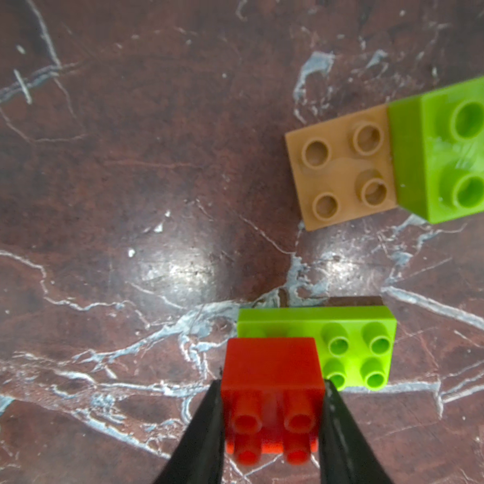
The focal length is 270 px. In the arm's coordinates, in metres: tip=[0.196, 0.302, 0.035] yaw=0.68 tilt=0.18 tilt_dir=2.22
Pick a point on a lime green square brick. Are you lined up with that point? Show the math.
Lime green square brick: pixel (474, 162)
Spot straight below the gripper: (271, 392)
Offset right in the image ≈ 0.051 m
Offset up in the image ≈ 0.073 m
Image right, in the arm's axes = (cos(yaw), sin(yaw)) = (cos(0.68), sin(0.68)) = (0.778, 0.629)
Image up, in the arm's axes = (-sin(yaw), cos(yaw)) = (-0.629, 0.778)
Move = offset right * image right + offset up * image up = 0.051 * (0.778, 0.629) + 0.073 * (-0.629, 0.778) = (-0.006, 0.089) m
New position = tip + move = (0.196, 0.302) + (-0.006, 0.089) = (0.190, 0.391) m
Distance to move = sqrt((-0.006)^2 + 0.089^2) = 0.089 m
Lined up (within 0.02 m)? 0.089 >= 0.02, so no
